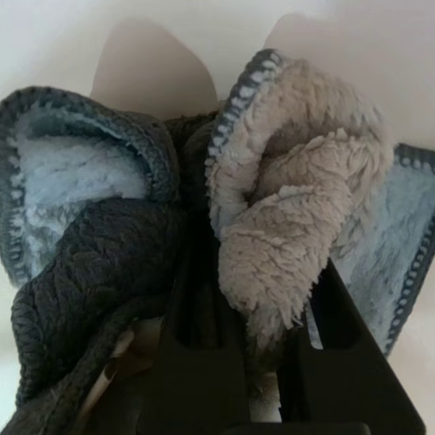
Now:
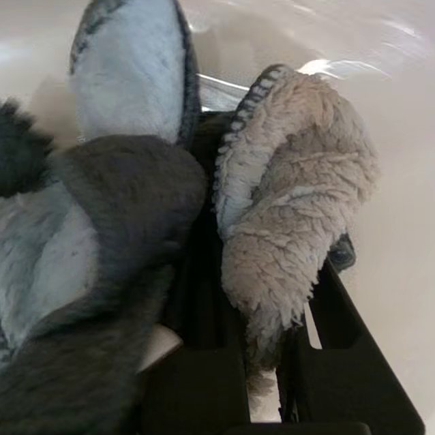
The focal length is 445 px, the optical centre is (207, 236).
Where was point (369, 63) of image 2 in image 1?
out of view
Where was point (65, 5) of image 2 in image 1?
out of view
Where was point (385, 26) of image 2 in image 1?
out of view
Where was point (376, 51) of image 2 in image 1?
out of view
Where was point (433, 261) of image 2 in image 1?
out of view
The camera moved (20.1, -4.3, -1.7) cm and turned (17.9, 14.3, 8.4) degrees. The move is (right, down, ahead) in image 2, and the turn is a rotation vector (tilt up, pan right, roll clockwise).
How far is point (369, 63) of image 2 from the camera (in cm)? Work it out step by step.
Match in image 1: out of view, so can't triangulate
Depth ~ 12.6 cm
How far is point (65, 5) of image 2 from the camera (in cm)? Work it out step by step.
Match in image 1: out of view, so can't triangulate
Depth ~ 12.7 cm
